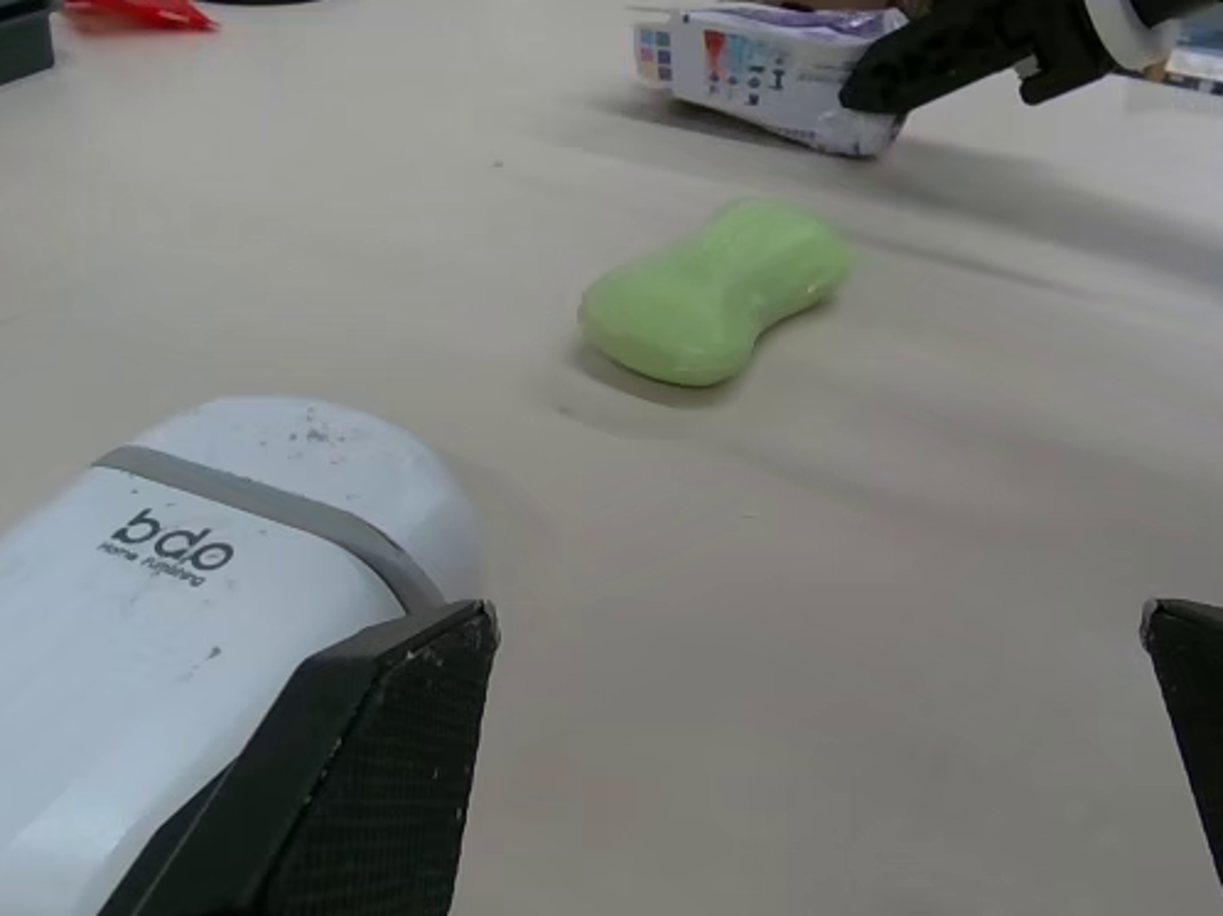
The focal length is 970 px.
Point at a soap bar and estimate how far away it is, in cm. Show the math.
Location: (708, 288)
Edges: (685, 238), (750, 359)
Span in pixels = sqrt((750 - 685)^2 + (359 - 238)^2) = 137 px
True span: about 3.9 cm
Depth = focal length * true span / span in pixels = 970 * 3.9 / 137 = 27.6 cm
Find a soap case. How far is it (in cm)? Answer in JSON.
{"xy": [151, 654], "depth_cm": 12.7}
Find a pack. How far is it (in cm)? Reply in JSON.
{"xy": [764, 47], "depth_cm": 38.0}
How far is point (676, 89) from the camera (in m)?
0.410
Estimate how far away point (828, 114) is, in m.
0.392
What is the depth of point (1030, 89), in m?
0.358
